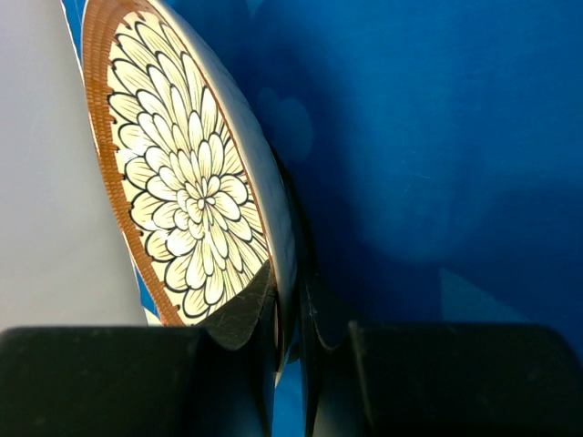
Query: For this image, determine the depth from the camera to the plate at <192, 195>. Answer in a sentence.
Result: It's roughly 21.0cm from the lens.
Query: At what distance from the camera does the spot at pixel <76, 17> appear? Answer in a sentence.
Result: It's roughly 38.1cm from the lens.
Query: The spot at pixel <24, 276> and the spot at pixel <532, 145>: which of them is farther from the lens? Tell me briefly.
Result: The spot at pixel <24, 276>, I'd say.
